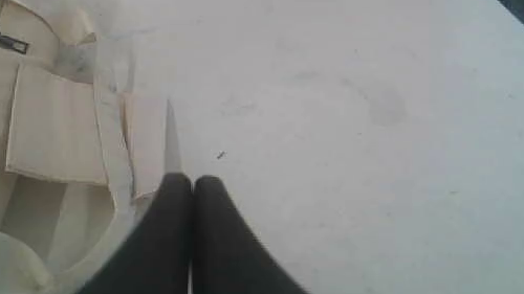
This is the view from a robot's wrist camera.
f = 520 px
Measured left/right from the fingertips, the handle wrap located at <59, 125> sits 0.086m left.
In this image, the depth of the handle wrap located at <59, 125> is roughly 0.346m.
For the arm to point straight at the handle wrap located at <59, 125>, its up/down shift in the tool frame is 0.079m down.
